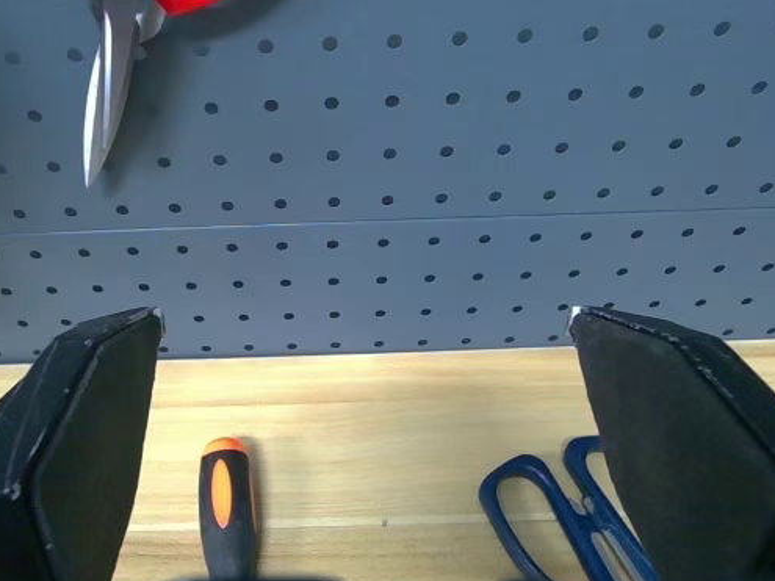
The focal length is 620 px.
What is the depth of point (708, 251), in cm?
29.4
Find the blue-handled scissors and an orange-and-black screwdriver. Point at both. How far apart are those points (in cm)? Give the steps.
Blue-handled scissors: at (594, 519), depth ≈ 26.4 cm
Orange-and-black screwdriver: at (229, 523), depth ≈ 25.7 cm
Difference across the image ≈ 15.6 cm
Depth difference = 26.4 - 25.7 = 0.7 cm
Distance = √(difference across the image² + depth difference²) = √(15.6² + 0.7²) = 15.6 cm
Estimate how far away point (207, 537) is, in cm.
25.5
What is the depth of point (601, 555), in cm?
25.3
